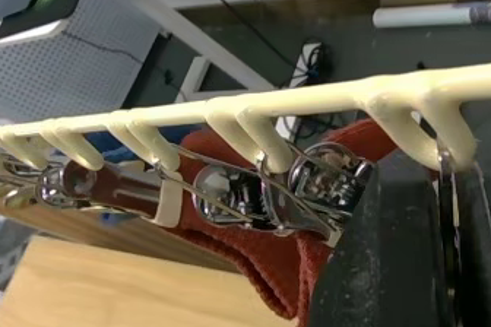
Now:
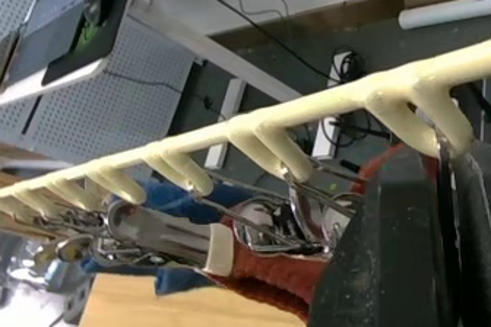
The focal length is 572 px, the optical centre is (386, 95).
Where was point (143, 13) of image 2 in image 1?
out of view
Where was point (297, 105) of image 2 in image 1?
moved
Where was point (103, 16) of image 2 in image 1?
out of view
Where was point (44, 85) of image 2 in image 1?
out of view
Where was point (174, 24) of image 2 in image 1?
out of view
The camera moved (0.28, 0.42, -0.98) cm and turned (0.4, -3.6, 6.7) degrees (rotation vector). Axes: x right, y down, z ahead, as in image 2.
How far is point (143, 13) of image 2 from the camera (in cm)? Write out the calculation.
Same point in image 1: out of view, so can't triangulate
Depth ≈ 106.2 cm
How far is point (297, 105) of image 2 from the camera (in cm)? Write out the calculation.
Same point in image 1: it moved, so can't triangulate
Depth ≈ 9.9 cm
